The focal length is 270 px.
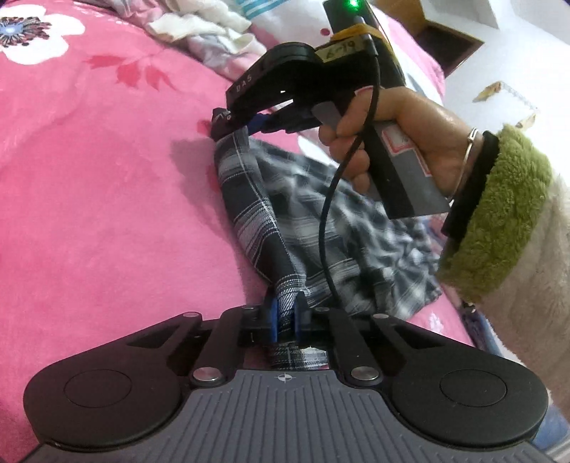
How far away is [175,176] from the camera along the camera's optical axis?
0.18 m

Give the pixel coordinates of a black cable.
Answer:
(326, 204)

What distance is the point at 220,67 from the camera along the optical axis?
408 millimetres

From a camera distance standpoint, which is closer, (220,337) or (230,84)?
(220,337)

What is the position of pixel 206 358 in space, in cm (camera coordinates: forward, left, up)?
(6.5, 2.2, -3.5)

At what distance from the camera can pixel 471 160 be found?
0.14m

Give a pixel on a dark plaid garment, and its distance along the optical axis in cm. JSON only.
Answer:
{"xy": [285, 220], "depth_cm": 22.1}

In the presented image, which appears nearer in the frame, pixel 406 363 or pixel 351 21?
pixel 406 363

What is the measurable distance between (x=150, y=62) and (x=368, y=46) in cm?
30.7

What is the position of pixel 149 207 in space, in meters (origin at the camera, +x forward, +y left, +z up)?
(0.148, 0.084, 0.016)

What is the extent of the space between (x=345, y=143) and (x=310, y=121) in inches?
2.94

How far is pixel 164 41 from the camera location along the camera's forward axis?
351 millimetres

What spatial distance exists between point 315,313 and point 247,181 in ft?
0.41

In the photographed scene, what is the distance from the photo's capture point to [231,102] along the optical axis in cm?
18.2

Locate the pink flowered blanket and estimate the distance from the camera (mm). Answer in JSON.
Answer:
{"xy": [99, 185], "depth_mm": 127}

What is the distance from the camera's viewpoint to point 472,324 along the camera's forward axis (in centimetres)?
52.8

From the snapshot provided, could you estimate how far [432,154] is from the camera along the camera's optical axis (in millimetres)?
152

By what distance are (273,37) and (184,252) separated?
58.3cm

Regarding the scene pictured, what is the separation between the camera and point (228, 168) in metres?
0.21

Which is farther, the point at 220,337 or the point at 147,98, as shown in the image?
the point at 147,98
